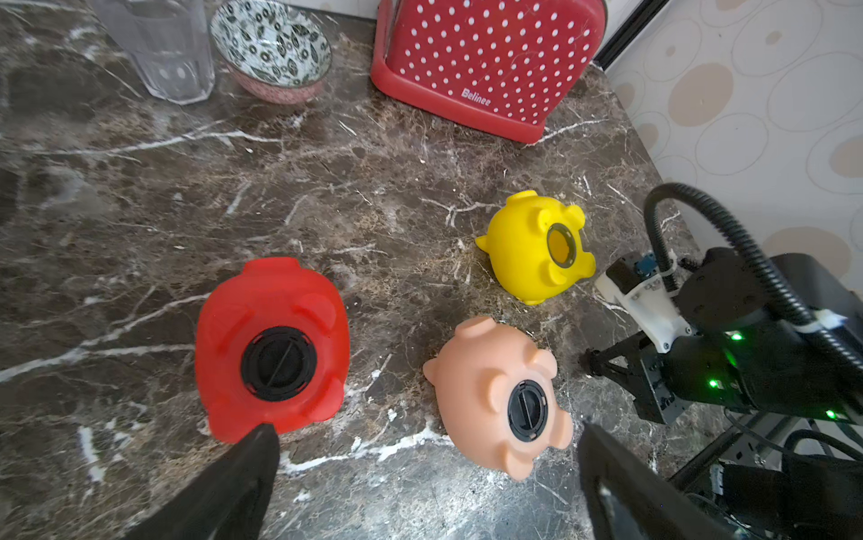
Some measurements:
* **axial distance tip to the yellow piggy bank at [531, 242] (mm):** 227
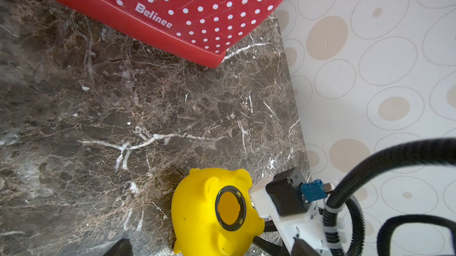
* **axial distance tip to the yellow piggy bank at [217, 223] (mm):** 71
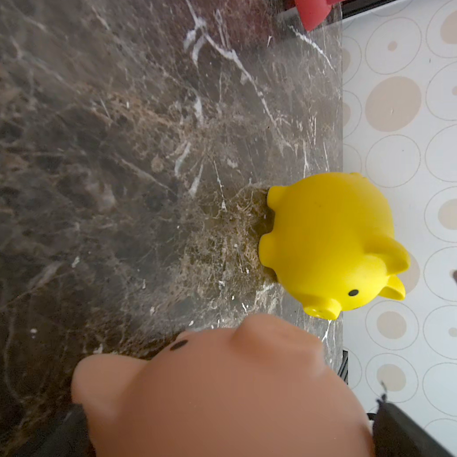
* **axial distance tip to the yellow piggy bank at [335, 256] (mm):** 131
